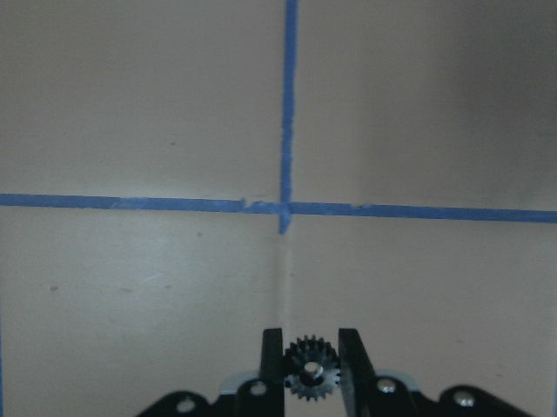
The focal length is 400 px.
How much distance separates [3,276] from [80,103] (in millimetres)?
147

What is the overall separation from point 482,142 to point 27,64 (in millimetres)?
348

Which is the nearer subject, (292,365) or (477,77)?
(292,365)

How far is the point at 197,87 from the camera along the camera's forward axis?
0.987 ft

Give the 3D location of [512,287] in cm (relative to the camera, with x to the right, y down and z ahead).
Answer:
(18.2, 6.6, 32.0)

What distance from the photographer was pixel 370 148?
308 millimetres

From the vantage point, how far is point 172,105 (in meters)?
0.302

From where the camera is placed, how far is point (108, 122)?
302mm

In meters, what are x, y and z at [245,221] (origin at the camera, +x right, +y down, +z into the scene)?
(-0.029, 0.013, 0.311)

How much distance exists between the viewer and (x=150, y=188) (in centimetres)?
30.7

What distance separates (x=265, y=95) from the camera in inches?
11.91

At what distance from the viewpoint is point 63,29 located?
0.970 ft

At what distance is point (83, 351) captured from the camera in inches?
12.50

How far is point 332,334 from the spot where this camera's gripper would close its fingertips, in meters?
0.168

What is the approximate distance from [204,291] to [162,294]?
0.033 meters

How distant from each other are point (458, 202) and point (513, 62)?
4.50 inches

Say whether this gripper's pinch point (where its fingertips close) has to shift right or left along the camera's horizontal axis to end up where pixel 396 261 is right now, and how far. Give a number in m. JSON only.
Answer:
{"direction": "right", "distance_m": 0.078}

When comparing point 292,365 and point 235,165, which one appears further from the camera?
point 235,165

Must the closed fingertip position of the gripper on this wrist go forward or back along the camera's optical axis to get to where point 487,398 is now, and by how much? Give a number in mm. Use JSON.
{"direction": "back", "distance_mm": 53}

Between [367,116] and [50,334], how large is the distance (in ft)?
0.986

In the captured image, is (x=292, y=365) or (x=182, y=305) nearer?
(x=292, y=365)

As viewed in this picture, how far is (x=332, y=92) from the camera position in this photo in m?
0.303

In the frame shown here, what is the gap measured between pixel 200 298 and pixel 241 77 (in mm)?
173

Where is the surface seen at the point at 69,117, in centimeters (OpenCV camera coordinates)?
(-16.1, -6.6, 30.1)

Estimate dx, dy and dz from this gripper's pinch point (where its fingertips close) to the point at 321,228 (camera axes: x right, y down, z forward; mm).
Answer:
(19, -42, 153)
